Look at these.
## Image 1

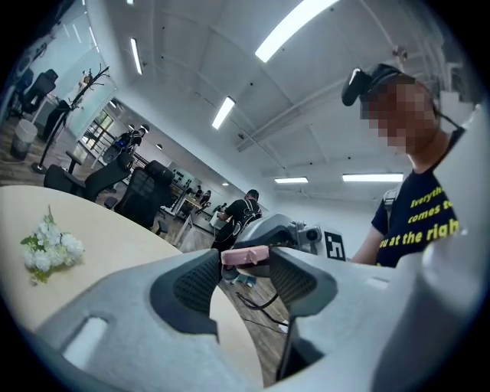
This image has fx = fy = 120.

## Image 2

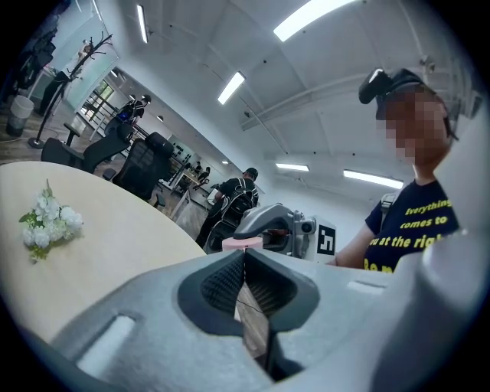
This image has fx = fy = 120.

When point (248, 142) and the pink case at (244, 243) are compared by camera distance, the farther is point (248, 142).
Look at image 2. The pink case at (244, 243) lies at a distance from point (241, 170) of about 454 centimeters.
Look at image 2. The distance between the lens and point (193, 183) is 397 centimeters.
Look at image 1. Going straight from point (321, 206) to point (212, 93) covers 488 centimeters.
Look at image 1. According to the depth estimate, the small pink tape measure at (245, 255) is 10 centimeters from the camera.
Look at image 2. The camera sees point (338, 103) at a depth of 142 centimeters.
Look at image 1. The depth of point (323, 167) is 279 centimeters.
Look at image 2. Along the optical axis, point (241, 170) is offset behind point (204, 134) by 104 centimeters.
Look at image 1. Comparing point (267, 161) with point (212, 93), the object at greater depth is point (267, 161).
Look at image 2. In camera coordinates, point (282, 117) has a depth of 254 centimeters.
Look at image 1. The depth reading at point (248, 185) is 474 centimeters.
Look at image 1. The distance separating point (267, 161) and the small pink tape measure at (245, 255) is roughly 431 centimeters.
